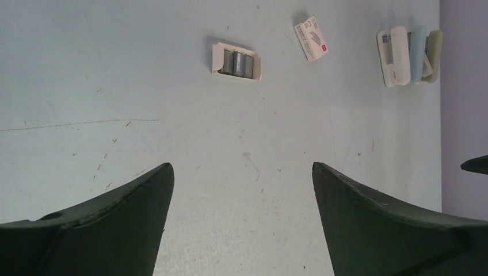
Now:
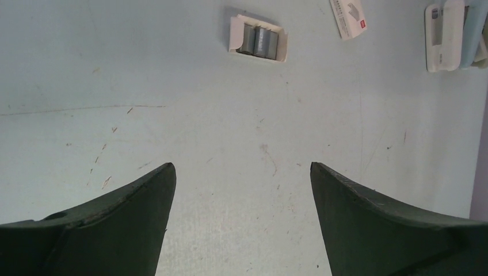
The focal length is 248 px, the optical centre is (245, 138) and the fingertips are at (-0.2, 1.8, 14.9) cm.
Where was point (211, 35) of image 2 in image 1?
[196, 59]
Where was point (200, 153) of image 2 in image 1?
[190, 161]
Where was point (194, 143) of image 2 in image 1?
[184, 152]
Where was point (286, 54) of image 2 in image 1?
[260, 74]
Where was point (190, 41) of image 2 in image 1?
[179, 65]
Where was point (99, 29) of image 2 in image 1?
[102, 55]
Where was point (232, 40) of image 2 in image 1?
[214, 63]
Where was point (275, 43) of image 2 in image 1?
[251, 65]
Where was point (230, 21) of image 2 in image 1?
[212, 48]
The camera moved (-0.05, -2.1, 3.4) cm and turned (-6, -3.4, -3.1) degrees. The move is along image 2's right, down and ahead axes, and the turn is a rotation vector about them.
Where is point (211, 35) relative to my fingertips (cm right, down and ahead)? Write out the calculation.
In image 1: (196, 59)
Lens distortion: small
Corrected for the turn = (196, 59) rotated by (6, 3.4, 3.1) degrees = (215, 28)
Parallax in y = 28 − 35 = -7 px, too small to triangulate
Depth ≈ 22.6 cm
Right of the camera = (x − centre x) × depth ÷ focal length = (211 − 245) × 22.6 ÷ 248 = -3.1 cm
Down from the camera = (y − centre y) × depth ÷ focal length = (35 − 138) × 22.6 ÷ 248 = -9.4 cm
Offset = (right, down, depth) − fingertips = (-3.1, -9.4, 22.6) − (-0.2, 1.8, 14.9) = (-2.9, -11.2, 7.7) cm
If I closed now, would that point be between the fingertips? no
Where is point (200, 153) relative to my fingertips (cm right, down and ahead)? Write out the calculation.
In image 1: (190, 161)
Lens distortion: small
Corrected for the turn = (190, 161) rotated by (6, 3.4, 3.1) degrees = (205, 132)
Parallax in y = 132 − 153 = -21 px
Pixels from centre = 132 − 138 = -6 px
Depth = (focal length × move down − pixels from centre × move ahead) ÷ parallax = (248 × (-2.1) − (-6) × 3.4) ÷ (-21) = (-520.8 − (-20.4)) ÷ (-21) = -500.4 ÷ (-21) = 23.8 cm
Right of the camera = (x − centre x) × depth ÷ focal length = (200 − 245) × 23.8 ÷ 248 = -4.3 cm
Down from the camera = (y − centre y) × depth ÷ focal length = (153 − 138) × 23.8 ÷ 248 = 1.4 cm
Offset = (right, down, depth) − fingertips = (-4.3, 1.4, 23.8) − (-0.2, 1.8, 14.9) = (-4.1, -0.4, 8.9) cm
If I closed now, would that point be between the fingertips? no
